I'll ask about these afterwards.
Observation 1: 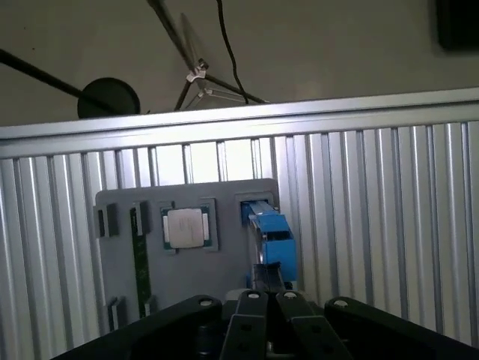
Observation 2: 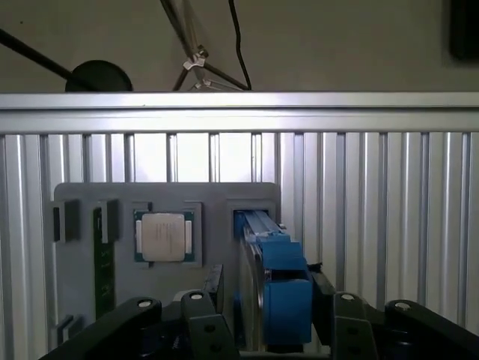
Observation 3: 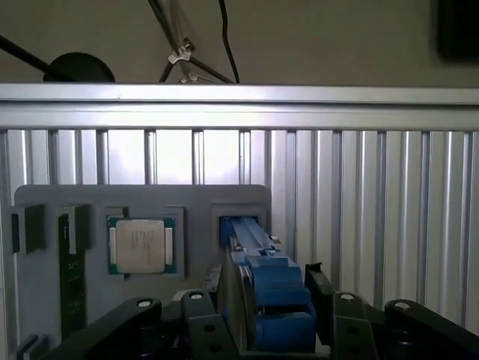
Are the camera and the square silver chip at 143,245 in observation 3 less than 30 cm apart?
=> Yes.
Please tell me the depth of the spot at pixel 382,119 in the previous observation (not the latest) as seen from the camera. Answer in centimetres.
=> Close to 28.8 cm.
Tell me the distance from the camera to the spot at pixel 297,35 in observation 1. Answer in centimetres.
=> 113.7 cm, roughly.
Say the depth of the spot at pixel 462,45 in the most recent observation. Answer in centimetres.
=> Close to 106.1 cm.
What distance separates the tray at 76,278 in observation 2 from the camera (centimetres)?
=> It's 26.8 cm away.
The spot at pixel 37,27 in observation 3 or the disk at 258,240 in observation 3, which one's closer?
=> That's the disk at 258,240 in observation 3.
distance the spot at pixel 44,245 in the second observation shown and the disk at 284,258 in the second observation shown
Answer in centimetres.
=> About 24.5 cm apart.
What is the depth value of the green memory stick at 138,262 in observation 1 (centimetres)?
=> 32.4 cm or so.
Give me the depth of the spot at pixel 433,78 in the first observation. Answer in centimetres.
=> Roughly 113.1 cm.
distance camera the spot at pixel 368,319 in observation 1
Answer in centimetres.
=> It's roughly 9.7 cm from the lens.
